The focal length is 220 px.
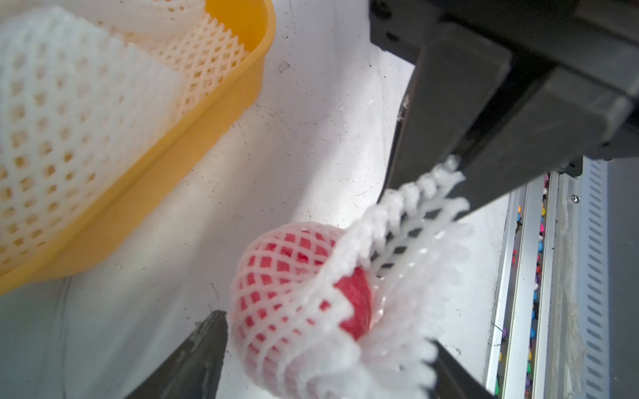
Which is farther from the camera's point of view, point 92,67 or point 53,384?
point 53,384

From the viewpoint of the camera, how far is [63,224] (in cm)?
11.0

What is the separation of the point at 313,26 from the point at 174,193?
224 mm

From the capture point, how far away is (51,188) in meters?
0.102

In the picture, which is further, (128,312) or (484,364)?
(484,364)

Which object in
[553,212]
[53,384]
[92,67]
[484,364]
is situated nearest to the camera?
[92,67]

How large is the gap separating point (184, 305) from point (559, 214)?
39.5 centimetres

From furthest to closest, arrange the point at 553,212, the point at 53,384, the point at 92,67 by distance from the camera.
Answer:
the point at 553,212, the point at 53,384, the point at 92,67

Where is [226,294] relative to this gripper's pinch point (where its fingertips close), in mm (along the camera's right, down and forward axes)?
(-65, 17, 71)

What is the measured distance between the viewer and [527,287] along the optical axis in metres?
0.229

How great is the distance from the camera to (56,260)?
111mm

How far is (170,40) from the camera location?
0.157 m

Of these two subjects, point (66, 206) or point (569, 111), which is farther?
point (66, 206)

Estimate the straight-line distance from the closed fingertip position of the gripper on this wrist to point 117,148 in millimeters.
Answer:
120

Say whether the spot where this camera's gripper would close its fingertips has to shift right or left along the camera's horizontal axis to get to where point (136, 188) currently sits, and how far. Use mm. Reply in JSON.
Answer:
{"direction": "left", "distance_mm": 98}

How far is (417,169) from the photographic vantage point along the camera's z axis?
0.074m

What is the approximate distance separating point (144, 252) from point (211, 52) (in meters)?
0.146

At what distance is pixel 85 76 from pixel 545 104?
0.510 feet

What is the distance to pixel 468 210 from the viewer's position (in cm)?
7.4

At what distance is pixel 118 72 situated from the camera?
0.310 feet

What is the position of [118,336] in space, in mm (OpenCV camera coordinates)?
(-128, 86, 147)

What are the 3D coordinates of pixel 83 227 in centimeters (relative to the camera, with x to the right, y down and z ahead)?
(-10.7, 1.3, 10.4)

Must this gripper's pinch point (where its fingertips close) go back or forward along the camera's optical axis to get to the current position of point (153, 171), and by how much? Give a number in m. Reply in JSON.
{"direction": "forward", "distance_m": 0.032}

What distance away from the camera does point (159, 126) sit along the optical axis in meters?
0.120

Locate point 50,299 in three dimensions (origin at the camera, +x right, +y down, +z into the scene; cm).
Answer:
(-17.0, 6.2, 14.4)

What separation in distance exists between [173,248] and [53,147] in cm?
9.1

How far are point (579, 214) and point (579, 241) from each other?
0.033m
